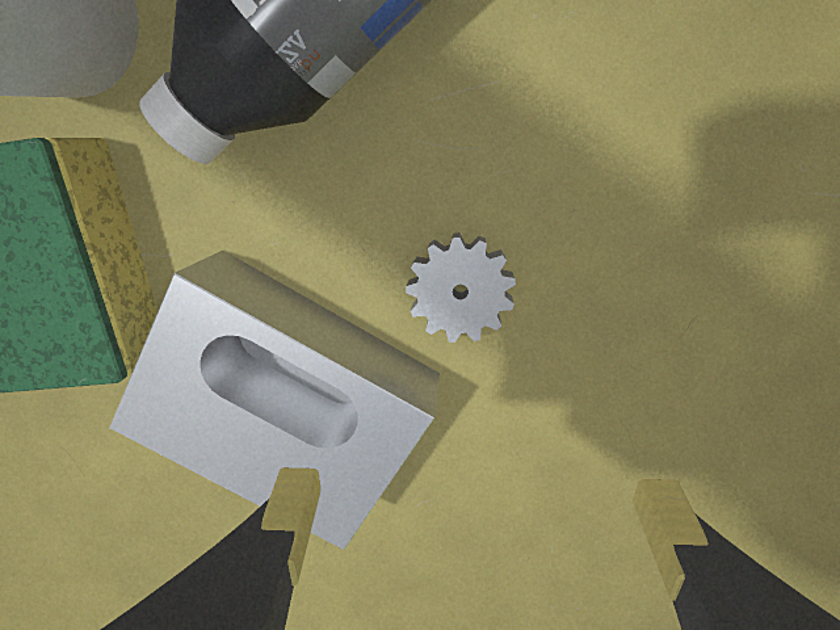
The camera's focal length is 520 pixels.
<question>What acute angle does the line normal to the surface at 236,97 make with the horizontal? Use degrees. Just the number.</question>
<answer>46</answer>
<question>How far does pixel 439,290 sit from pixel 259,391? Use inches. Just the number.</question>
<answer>3.5</answer>
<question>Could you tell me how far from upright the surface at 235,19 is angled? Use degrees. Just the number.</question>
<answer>89</answer>
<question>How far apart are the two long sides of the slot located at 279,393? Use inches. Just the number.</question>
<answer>1.2</answer>
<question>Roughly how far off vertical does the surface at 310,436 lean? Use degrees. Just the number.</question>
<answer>1</answer>
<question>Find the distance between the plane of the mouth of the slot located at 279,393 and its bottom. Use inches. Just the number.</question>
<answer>1.5</answer>
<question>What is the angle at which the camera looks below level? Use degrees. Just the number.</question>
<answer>71</answer>
